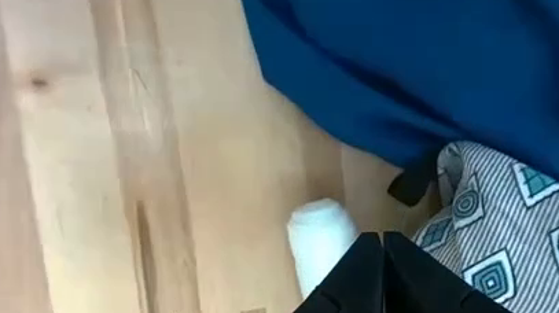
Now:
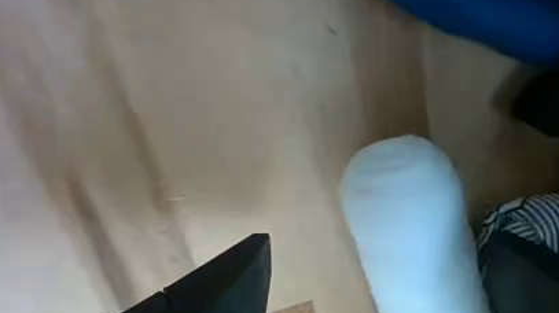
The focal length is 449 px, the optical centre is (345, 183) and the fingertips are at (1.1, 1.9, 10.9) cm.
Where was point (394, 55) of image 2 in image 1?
[326, 156]
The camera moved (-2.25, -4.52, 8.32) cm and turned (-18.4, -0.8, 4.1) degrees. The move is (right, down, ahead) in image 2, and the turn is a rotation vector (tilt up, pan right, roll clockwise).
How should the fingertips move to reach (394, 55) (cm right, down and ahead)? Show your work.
In image 1: (326, 156)
Lens distortion: small
With the camera's turn undone = (326, 156) rotated by (18.4, 0.8, -4.1) degrees = (324, 5)
Shift in x = 324 - 394 = -70 px
Pixels from centre = 324 - 345 = -21 px
Depth = (focal length * move right - pixels from centre * move ahead) / shift = (449 * (-2.25) - (-21) * 8.32) / (-70) = (-1010.25 - (-174.72)) / (-70) = -835.53 / (-70) = 11.9 cm
Right of the camera = (x - centre x) * depth / focal length = (394 - 345) * 11.9 / 449 = 1.3 cm
Down from the camera = (y - centre y) * depth / focal length = (55 - 183) * 11.9 / 449 = -3.4 cm
From the fingertips = (right, down, depth) - fingertips = (1.3, -3.4, 11.9) - (1.1, 1.9, 10.9) = (0.2, -5.3, 1.0) cm
Between the fingers? no
